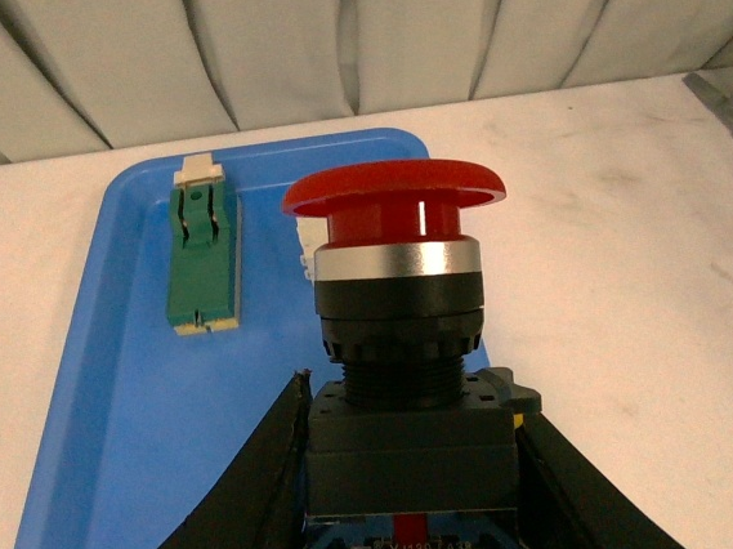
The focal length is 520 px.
What's the camera's distance to the point at (x=204, y=514)?
A) 4 centimetres B) 1 centimetre C) 6 centimetres D) 2 centimetres

C) 6 centimetres

How far is the point at (x=674, y=369) from me, looking through this camera?
A) 33 centimetres B) 4 centimetres C) 17 centimetres D) 9 centimetres

A) 33 centimetres

Could you figure out which of the point at (x=464, y=96) and the point at (x=14, y=342) is farther away?
A) the point at (x=464, y=96) B) the point at (x=14, y=342)

A) the point at (x=464, y=96)

I want to know how far the point at (x=597, y=413) is from the camera.
A) 22 centimetres B) 11 centimetres C) 31 centimetres D) 16 centimetres

C) 31 centimetres

Give me the range from the camera to the point at (x=527, y=299).
A) 88 centimetres B) 56 centimetres C) 23 centimetres D) 36 centimetres

D) 36 centimetres

Using depth, how far is the point at (x=14, y=342) from the point at (x=674, y=369)?
A) 45 centimetres B) 24 centimetres C) 84 centimetres D) 156 centimetres

A) 45 centimetres

Please report the distance between the lens and the point at (x=177, y=77).
A) 22 centimetres B) 41 centimetres C) 76 centimetres

B) 41 centimetres

Please give distance of the point at (x=527, y=299) from the point at (x=177, y=77).
A) 19 centimetres B) 32 centimetres C) 11 centimetres D) 7 centimetres

B) 32 centimetres

